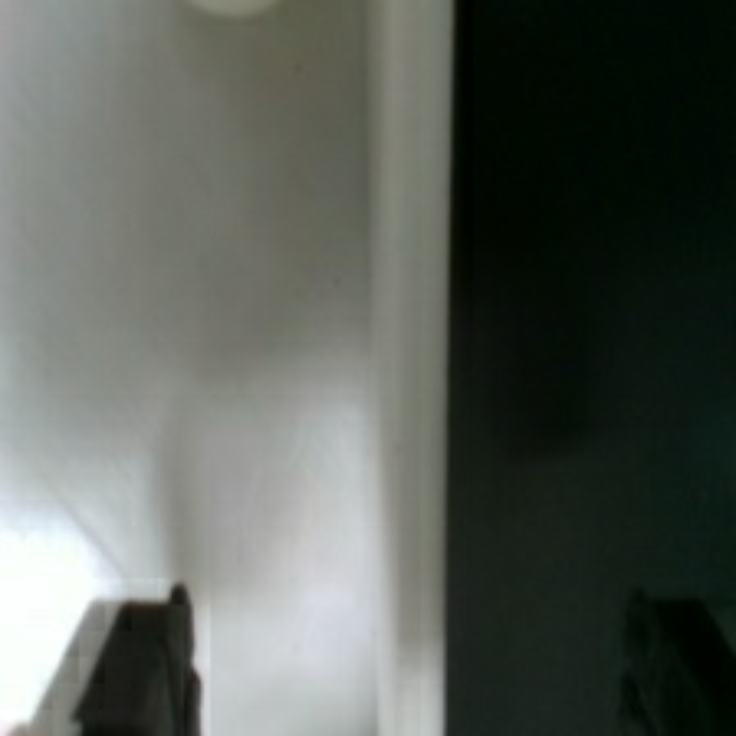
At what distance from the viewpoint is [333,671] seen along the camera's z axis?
4.40 inches
